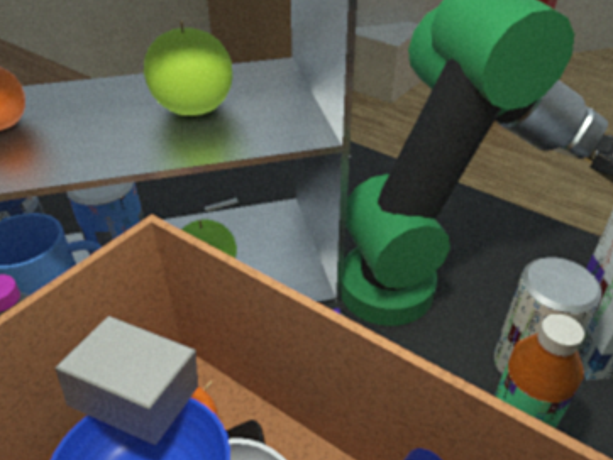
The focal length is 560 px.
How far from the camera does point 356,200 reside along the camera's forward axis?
57.9cm

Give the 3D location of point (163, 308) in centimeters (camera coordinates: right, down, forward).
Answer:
(-13.4, 7.4, 52.8)

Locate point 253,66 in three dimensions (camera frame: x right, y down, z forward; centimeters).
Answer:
(-5.7, -17.6, 61.8)

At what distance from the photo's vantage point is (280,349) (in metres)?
0.46

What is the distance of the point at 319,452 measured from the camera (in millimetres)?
489

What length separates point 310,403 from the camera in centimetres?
47.5

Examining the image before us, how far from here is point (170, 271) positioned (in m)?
0.50

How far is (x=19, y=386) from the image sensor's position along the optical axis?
0.42m

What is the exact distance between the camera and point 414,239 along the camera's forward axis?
1.744 feet

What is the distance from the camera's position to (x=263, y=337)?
1.517ft

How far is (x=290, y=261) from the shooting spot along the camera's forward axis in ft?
2.20

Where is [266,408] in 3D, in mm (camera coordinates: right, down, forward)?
(-37, 167, 523)
